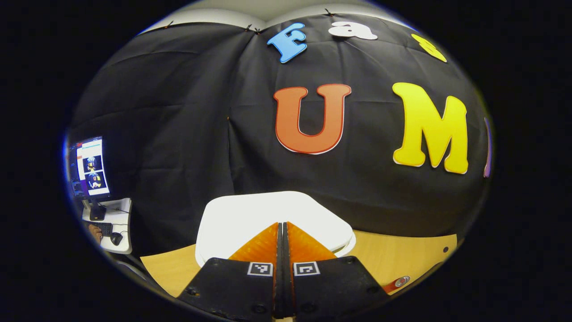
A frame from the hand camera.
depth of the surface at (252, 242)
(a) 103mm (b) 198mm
(a)
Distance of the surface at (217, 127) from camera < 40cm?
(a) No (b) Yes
(a)
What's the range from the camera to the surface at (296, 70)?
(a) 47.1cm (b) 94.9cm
(a)
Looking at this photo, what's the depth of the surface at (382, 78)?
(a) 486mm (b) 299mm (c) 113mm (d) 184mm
(b)
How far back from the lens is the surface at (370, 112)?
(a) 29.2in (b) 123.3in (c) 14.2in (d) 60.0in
(c)
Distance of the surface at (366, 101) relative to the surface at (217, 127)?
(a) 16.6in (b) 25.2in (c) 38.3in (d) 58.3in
(b)
